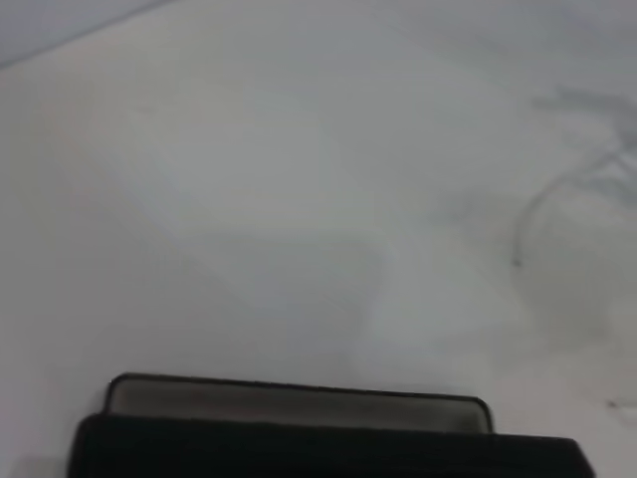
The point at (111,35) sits 35.6 cm from the camera.
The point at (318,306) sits 29.0 cm from the camera.
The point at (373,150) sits 35.6 cm from the camera.
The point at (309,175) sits 33.4 cm from the camera.
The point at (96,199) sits 29.5 cm from the camera.
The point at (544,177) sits 37.8 cm from the camera.
